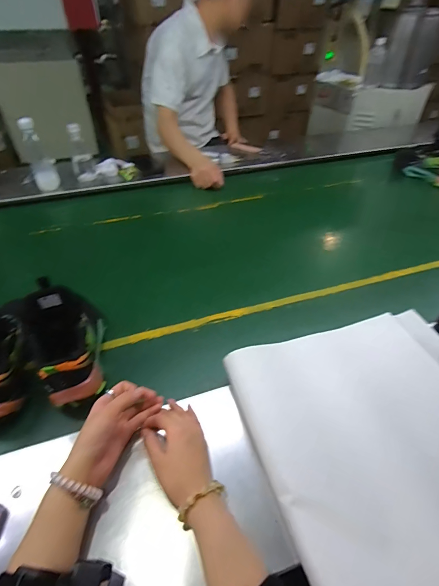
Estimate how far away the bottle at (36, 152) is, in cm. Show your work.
Edges: (28, 117), (50, 192)
Physical size ≈ 23.6 cm
Apparent size = sqrt((50 - 28)^2 + (192 - 117)^2) = 78 px
Focal length ≈ 330 px
Distance from the camera = focal length * physical size / apparent size = 330 * 23.6 / 78 = 99.8 cm
